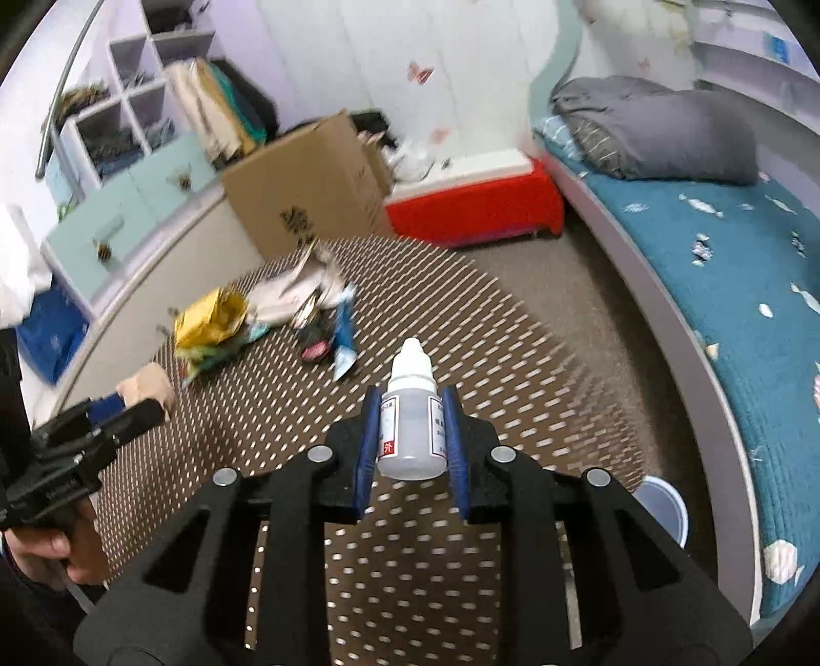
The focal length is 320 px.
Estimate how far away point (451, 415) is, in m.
0.10
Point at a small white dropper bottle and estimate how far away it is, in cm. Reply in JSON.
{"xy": [410, 436], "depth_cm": 9.9}
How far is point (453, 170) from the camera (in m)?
1.37
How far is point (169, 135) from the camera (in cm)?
80.7
